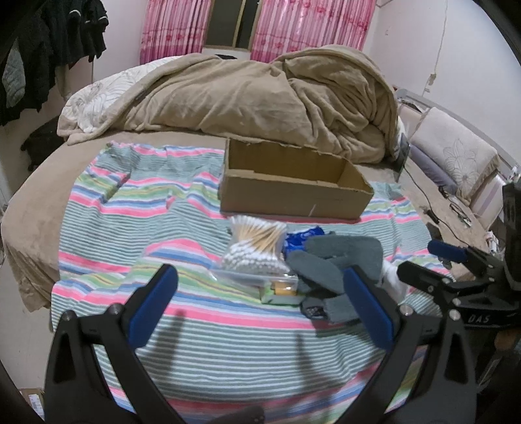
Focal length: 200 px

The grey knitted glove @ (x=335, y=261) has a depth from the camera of 198 mm.
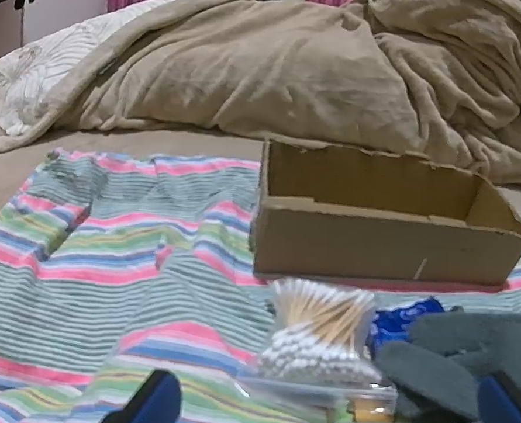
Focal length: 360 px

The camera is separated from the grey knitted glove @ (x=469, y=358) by 165 mm.
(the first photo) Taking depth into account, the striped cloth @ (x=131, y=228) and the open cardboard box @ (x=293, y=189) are 246 mm apart.
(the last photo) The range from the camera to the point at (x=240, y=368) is 193 mm.
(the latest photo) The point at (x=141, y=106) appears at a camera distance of 559 mm.
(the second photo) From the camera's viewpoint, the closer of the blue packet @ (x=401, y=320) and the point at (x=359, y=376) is the point at (x=359, y=376).
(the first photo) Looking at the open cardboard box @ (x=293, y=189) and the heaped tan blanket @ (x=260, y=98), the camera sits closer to the open cardboard box.
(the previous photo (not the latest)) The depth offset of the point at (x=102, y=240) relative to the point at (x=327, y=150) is -374 mm.
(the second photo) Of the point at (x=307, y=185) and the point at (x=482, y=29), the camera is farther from the point at (x=482, y=29).
